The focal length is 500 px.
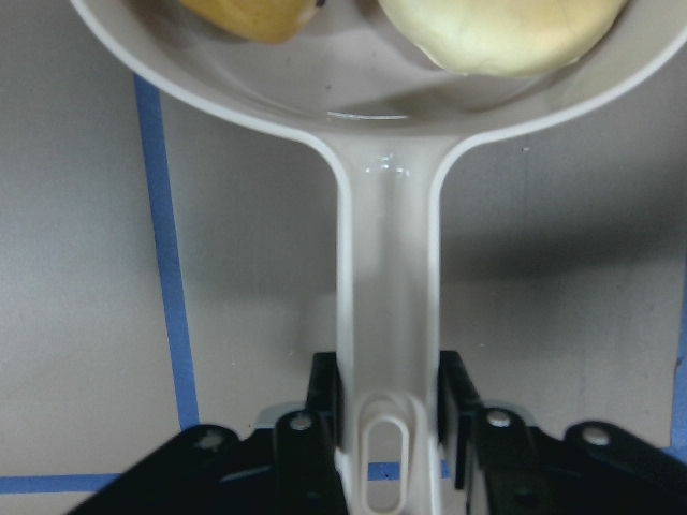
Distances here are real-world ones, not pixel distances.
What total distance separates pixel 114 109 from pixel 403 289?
0.494 feet

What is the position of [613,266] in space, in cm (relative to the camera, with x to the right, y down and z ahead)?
(11.7, 0.5, 22.5)

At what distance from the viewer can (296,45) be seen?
0.633ft

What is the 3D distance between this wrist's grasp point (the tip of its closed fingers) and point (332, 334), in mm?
75

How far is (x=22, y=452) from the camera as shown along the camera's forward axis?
0.244 m

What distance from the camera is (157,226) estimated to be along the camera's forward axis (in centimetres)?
22.2

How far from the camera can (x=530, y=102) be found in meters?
0.186

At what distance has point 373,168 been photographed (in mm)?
147

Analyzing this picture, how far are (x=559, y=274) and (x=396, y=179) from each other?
0.116 metres

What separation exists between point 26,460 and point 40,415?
1.04 inches

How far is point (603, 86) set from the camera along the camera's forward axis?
0.517 ft

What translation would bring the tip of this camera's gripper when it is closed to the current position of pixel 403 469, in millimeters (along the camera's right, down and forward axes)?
(4, 25, -9)

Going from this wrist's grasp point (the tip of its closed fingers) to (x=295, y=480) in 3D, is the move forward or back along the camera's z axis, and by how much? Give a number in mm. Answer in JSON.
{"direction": "back", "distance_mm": 75}

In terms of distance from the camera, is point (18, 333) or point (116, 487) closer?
point (116, 487)

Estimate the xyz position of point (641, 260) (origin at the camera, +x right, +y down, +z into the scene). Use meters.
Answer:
(0.129, 0.002, 0.225)

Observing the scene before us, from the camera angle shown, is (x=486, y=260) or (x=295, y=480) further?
(x=486, y=260)

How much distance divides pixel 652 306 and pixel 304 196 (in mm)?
166

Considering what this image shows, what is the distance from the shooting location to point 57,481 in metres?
0.247

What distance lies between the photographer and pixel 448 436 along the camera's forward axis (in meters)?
0.133

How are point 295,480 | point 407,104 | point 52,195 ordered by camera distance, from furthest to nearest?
point 52,195
point 407,104
point 295,480

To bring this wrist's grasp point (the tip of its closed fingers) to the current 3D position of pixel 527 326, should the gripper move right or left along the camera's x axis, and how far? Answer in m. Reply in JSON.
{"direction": "right", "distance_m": 0.069}

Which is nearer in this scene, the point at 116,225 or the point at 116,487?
the point at 116,487

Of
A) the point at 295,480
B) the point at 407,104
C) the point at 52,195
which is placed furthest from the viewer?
the point at 52,195

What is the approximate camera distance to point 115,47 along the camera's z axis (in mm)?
144

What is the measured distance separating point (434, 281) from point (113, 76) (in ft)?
0.535

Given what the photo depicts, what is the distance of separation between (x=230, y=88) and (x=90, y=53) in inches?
2.69

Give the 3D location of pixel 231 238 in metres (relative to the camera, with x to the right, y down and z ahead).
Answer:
(-0.054, -0.008, 0.223)
